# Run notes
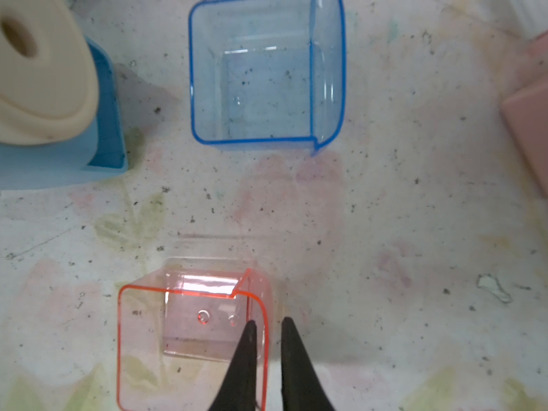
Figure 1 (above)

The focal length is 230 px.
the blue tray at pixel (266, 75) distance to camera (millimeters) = 111
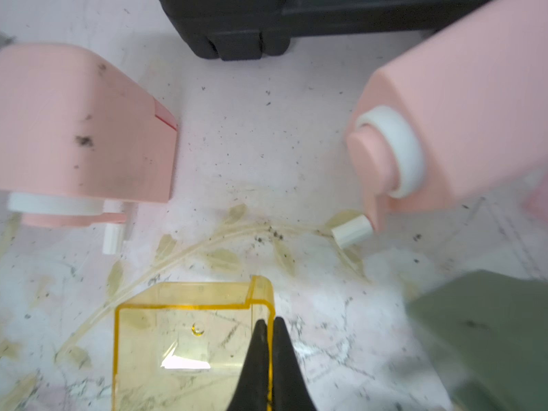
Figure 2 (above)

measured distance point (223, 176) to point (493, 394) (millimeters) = 157
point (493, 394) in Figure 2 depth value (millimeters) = 79
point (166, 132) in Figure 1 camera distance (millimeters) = 114
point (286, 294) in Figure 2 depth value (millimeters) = 154
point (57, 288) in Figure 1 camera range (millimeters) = 121
